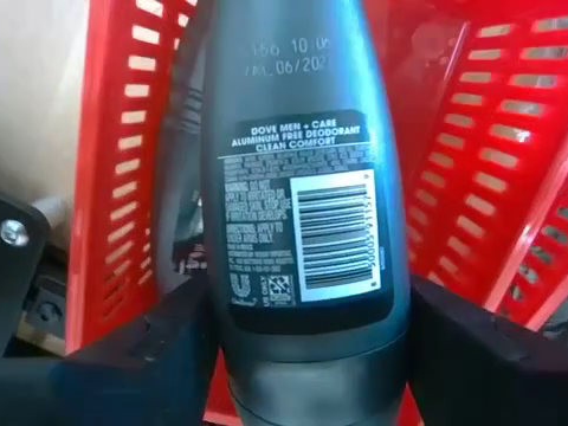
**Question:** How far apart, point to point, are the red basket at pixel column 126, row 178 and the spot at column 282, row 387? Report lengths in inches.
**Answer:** approx. 3 inches

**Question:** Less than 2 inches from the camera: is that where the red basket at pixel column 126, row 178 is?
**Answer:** no

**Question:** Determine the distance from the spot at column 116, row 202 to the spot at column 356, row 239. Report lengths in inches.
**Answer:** approx. 3 inches

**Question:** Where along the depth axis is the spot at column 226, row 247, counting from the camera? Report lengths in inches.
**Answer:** approx. 3 inches

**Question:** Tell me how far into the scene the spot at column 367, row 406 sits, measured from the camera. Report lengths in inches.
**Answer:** approx. 3 inches

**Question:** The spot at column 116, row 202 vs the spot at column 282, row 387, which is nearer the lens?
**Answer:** the spot at column 282, row 387

